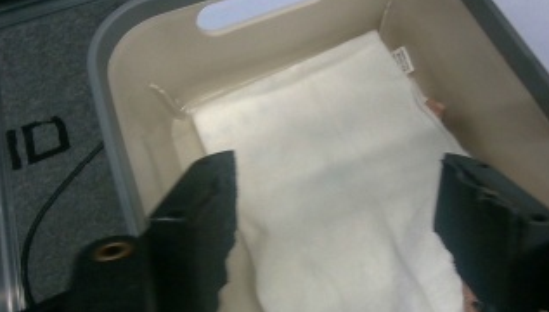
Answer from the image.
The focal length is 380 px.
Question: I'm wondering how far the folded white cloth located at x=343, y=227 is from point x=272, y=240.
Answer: Roughly 4.2cm.

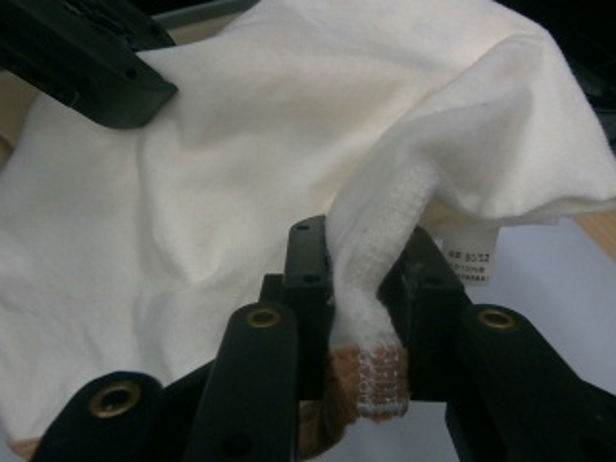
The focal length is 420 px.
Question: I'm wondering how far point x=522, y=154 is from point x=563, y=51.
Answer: Roughly 139.6cm.

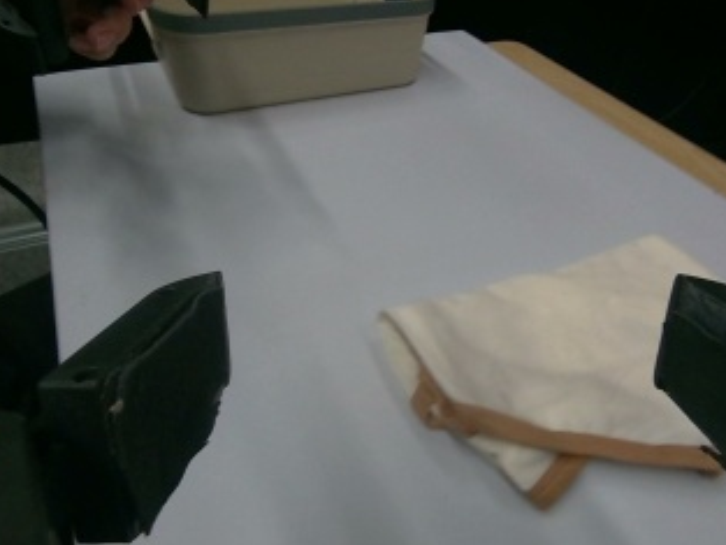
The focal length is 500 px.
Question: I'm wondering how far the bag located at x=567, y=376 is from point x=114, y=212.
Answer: Roughly 31.6cm.

